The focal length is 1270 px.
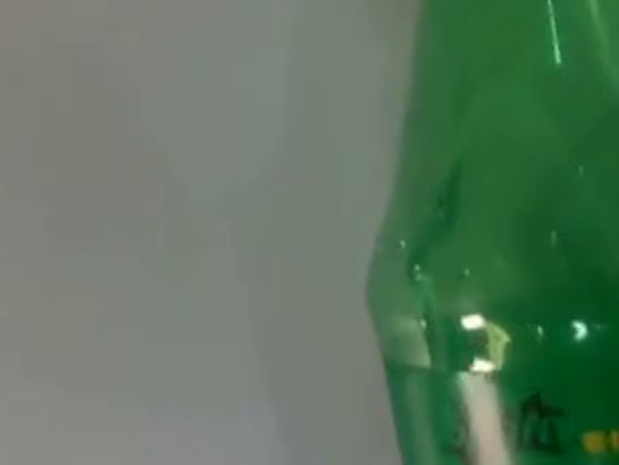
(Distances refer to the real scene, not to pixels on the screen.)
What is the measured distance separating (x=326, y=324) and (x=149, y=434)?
35 millimetres

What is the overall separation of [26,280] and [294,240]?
0.04 m

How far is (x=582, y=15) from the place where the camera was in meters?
0.17

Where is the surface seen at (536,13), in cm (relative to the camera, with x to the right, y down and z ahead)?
(3.1, -3.0, 17.3)

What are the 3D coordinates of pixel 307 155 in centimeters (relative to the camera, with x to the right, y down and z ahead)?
(0.0, -1.3, 21.0)

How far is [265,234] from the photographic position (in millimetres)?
210

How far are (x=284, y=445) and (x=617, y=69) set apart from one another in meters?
0.09

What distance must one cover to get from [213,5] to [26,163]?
0.130 ft

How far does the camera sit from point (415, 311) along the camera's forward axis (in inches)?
6.64

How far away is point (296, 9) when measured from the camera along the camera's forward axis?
0.684ft

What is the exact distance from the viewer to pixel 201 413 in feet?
0.70

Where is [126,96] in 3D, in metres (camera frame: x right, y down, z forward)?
(-0.029, -0.022, 0.211)

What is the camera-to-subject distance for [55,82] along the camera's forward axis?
0.693 feet

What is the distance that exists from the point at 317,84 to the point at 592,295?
0.233 feet

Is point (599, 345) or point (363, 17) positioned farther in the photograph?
point (363, 17)

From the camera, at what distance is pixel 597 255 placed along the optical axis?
0.16m

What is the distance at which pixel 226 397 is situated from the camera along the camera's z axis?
21.2 cm

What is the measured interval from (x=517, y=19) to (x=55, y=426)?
0.10 metres

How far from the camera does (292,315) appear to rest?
211 millimetres

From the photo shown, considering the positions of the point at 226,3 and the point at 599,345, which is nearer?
the point at 599,345

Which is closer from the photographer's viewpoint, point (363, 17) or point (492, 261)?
point (492, 261)
